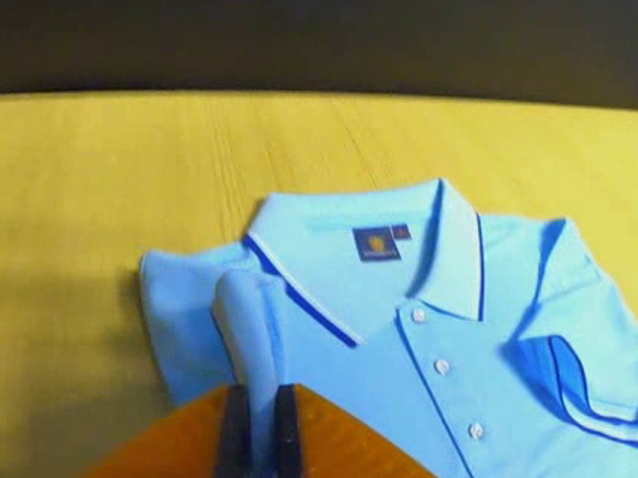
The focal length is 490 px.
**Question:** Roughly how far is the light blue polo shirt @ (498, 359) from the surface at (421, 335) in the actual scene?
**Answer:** Approximately 51 mm

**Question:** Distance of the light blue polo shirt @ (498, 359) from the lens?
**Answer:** Approximately 263 mm

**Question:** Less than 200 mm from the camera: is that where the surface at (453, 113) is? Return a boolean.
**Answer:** False

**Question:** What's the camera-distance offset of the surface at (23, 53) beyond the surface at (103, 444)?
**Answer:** Approximately 109 mm

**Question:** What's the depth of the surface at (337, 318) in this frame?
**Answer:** Approximately 267 mm

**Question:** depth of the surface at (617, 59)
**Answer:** Approximately 469 mm

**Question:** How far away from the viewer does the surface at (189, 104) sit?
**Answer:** Approximately 383 mm

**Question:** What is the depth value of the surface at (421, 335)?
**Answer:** Approximately 266 mm

